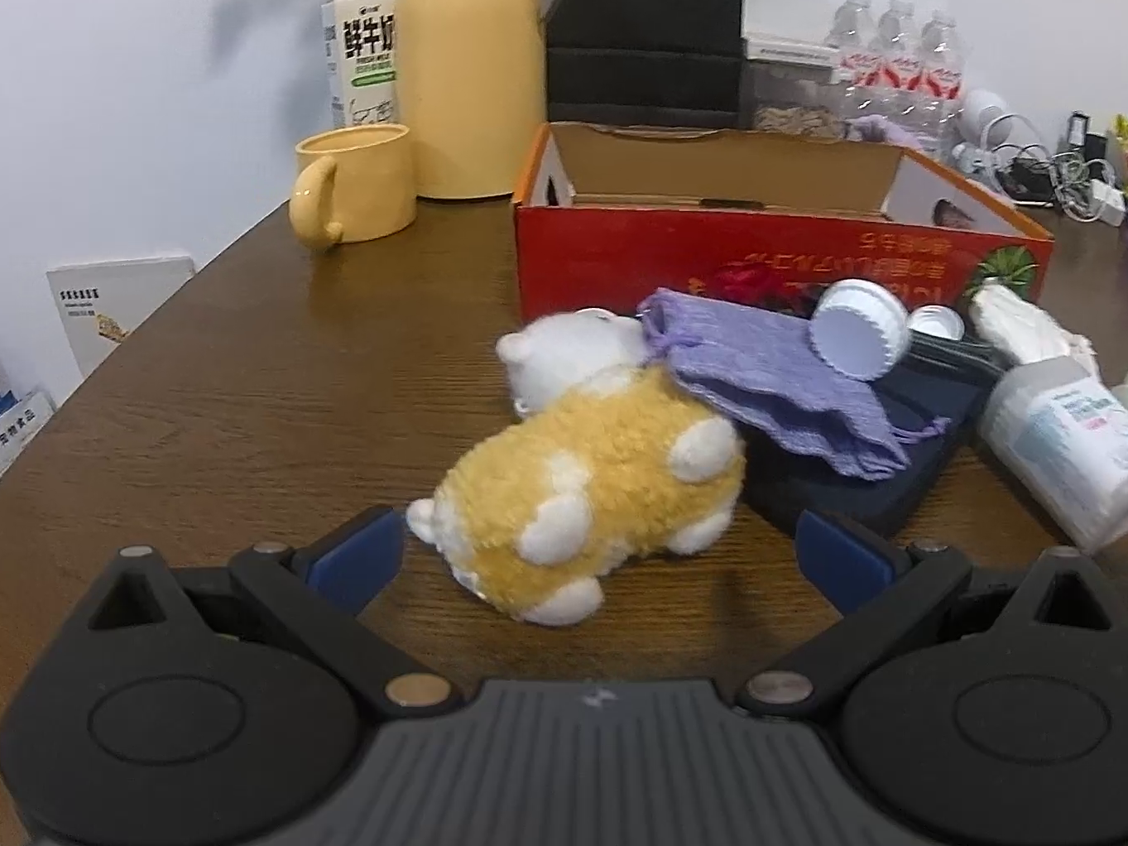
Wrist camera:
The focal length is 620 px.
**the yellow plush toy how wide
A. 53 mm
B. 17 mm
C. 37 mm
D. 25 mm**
A.

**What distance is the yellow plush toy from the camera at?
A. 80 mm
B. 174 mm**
B.

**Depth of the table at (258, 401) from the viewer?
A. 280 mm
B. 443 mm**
A.

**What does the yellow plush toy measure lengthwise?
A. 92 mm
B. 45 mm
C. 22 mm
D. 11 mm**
A.

